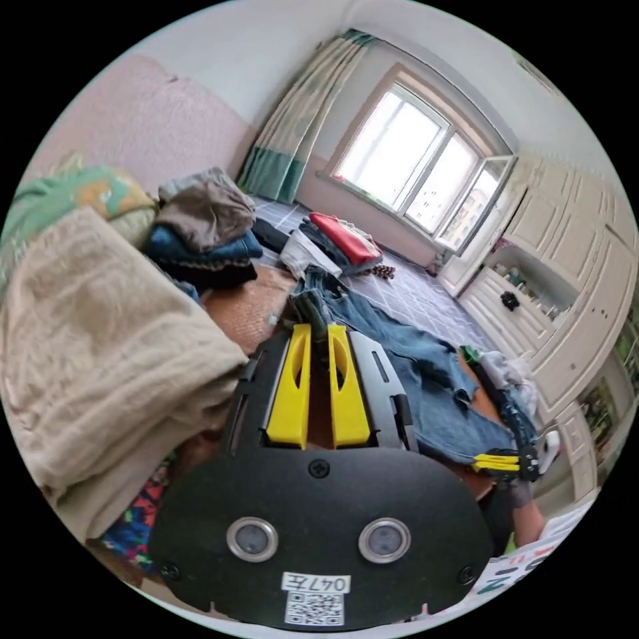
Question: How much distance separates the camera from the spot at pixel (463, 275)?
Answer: about 2.70m

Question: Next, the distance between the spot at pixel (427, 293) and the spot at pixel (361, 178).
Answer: about 2.30m

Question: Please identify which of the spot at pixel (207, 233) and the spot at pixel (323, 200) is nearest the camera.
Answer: the spot at pixel (207, 233)

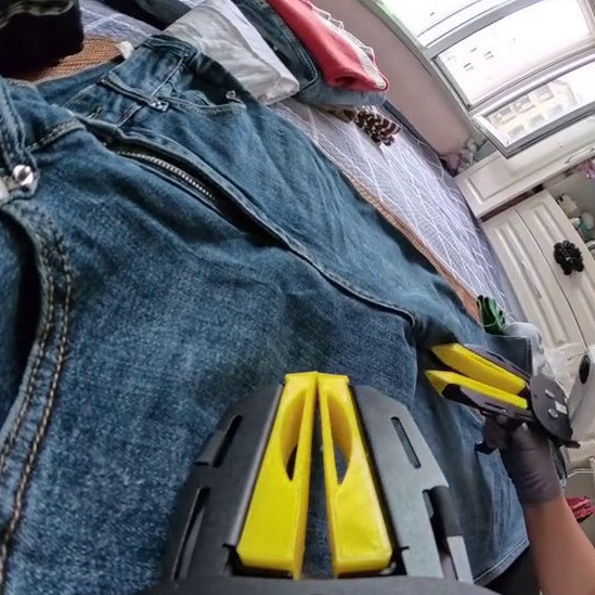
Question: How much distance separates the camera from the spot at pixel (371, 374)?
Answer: about 0.34m

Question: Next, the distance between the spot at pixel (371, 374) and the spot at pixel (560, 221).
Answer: about 3.14m

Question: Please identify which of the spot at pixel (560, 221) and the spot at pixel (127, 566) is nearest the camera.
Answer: the spot at pixel (127, 566)

